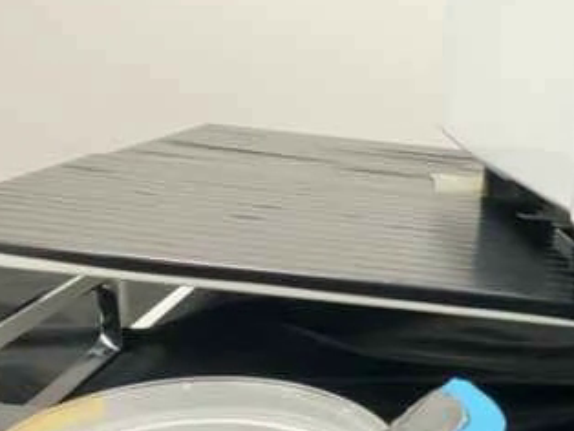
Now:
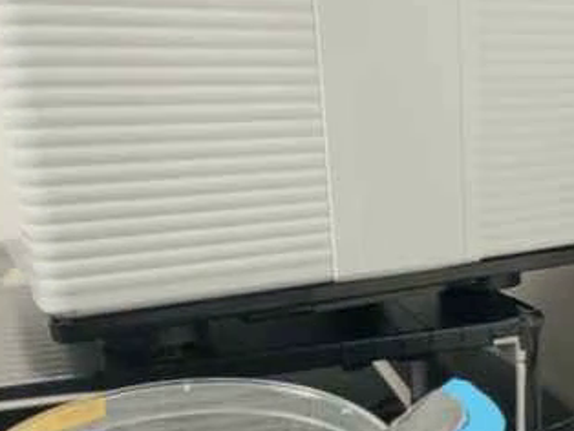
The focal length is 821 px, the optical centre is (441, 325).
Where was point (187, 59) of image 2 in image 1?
out of view
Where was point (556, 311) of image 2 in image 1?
out of view
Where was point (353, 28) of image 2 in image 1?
out of view
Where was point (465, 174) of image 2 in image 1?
out of view
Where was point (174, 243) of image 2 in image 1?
out of view
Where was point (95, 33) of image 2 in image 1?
out of view
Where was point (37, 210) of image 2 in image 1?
out of view
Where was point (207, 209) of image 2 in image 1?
out of view
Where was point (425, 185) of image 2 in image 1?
out of view
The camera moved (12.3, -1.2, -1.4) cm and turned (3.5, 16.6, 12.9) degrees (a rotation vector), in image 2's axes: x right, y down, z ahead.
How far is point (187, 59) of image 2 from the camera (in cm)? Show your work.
Same point in image 1: out of view, so can't triangulate
Estimated depth ≈ 33.4 cm
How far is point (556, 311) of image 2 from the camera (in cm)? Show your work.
Same point in image 1: out of view, so can't triangulate
Estimated depth ≈ 63.1 cm
